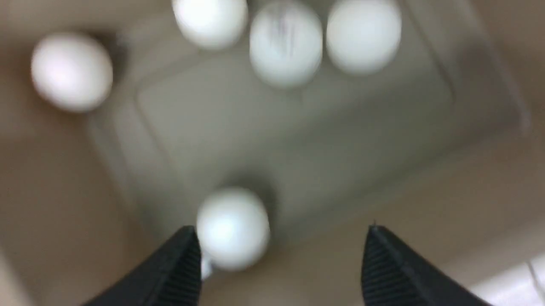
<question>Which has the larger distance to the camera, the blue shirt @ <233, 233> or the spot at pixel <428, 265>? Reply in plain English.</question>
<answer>I can't answer that: there isn't a blue shirt in the photo.</answer>
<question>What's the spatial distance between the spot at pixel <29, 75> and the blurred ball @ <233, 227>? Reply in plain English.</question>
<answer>12.6cm</answer>
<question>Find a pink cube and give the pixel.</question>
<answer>The camera can't see the pink cube from here.</answer>
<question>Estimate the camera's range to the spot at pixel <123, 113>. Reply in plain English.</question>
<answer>The spot at pixel <123, 113> sits about 21.8cm away.</answer>
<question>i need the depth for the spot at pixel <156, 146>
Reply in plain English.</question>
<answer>Maybe 22.0cm.</answer>
